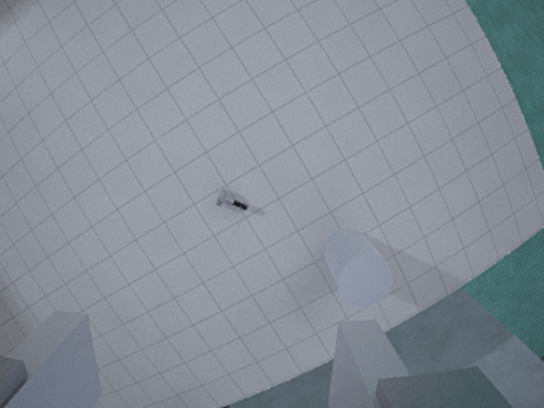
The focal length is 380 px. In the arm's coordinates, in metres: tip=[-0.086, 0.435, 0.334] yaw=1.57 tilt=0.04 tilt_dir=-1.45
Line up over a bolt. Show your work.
Bolt: at (230, 201)
Where the gripper would land: (254, 199)
Gap right in the image ≈ -0.020 m
Gap up in the image ≈ 0.000 m
Image right, in the arm's axes = (cos(yaw), sin(yaw)) = (cos(1.57), sin(1.57)) = (0.001, 1.000)
Image up, in the arm's axes = (-sin(yaw), cos(yaw)) = (-1.000, 0.001)
Move = gap right * image right + gap up * image up = -0.020 * (0.001, 1.000) + 0.000 * (-1.000, 0.001) = (0.000, -0.020) m
Goal = tip + move = (-0.086, 0.435) + (0.000, -0.020) = (-0.086, 0.415) m
Length of the move = sqrt(0.000^2 + (-0.020)^2) = 0.02000 m
Lined up before moving (within 0.02 m)? 0.02000 >= 0.02, so no
